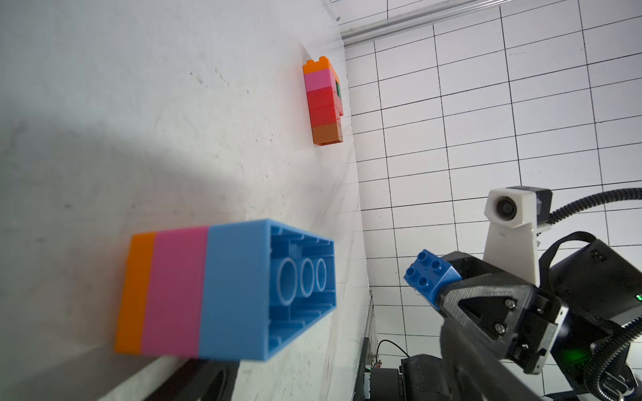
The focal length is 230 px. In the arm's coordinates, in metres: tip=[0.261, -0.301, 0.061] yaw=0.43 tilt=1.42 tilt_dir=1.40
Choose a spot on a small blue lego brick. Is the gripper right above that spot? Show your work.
Small blue lego brick: pixel (431, 273)
Going straight down, the gripper lands at: (241, 328)
Gap right in the picture ~ 0.107 m
Gap up in the picture ~ 0.039 m
Picture right, in the arm's axes = (cos(yaw), sin(yaw)) = (cos(0.43), sin(0.43)) = (0.909, 0.417)
Picture up, in the arm's axes = (-sin(yaw), cos(yaw)) = (-0.417, 0.909)
Move = gap right * picture right + gap up * picture up = 0.107 * (0.909, 0.417) + 0.039 * (-0.417, 0.909) = (0.081, 0.080) m
New position = tip + move = (0.261, -0.301) + (0.081, 0.080) = (0.342, -0.221) m
Length of the move = sqrt(0.081**2 + 0.080**2) = 0.114 m
Lined up (within 0.02 m)? 0.114 >= 0.02, so no
